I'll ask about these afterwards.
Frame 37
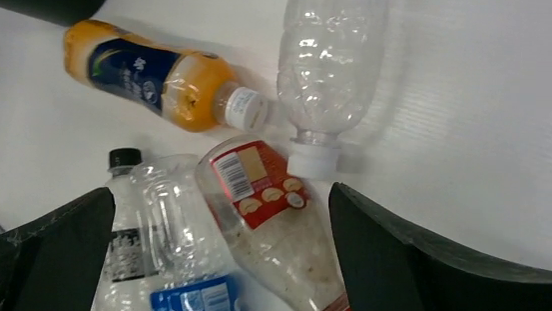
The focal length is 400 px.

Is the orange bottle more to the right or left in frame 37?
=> left
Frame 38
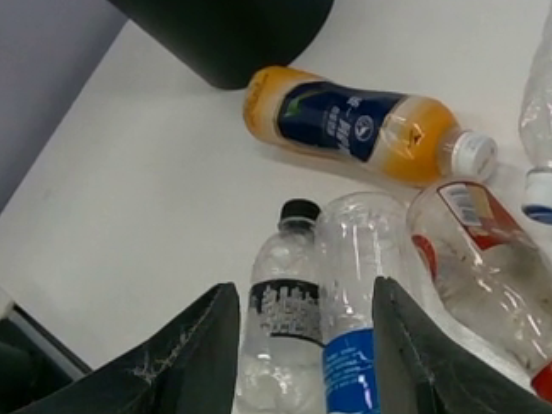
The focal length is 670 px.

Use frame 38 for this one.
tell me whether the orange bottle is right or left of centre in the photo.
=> right
